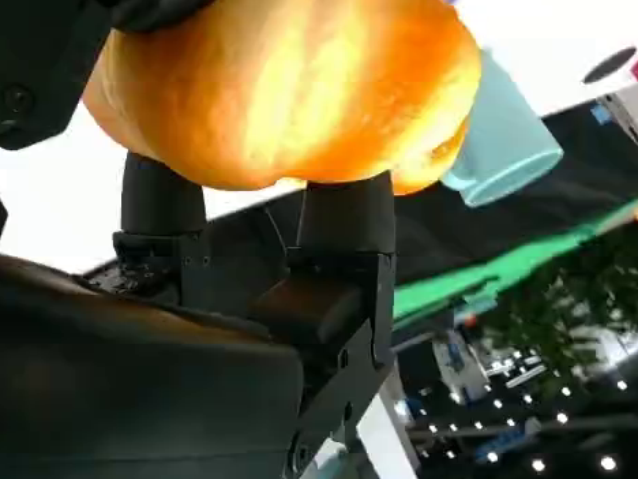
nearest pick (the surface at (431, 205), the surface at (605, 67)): surface at (605, 67)
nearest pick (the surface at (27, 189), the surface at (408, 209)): surface at (27, 189)
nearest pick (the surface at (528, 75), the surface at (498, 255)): surface at (528, 75)
